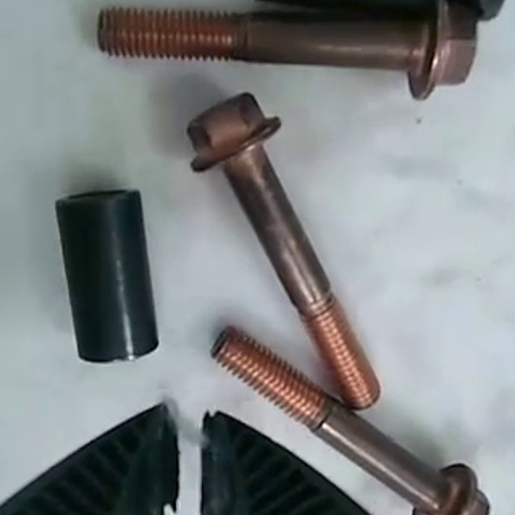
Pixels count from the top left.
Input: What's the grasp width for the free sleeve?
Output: around 1.7 centimetres
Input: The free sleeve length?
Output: around 3.5 centimetres
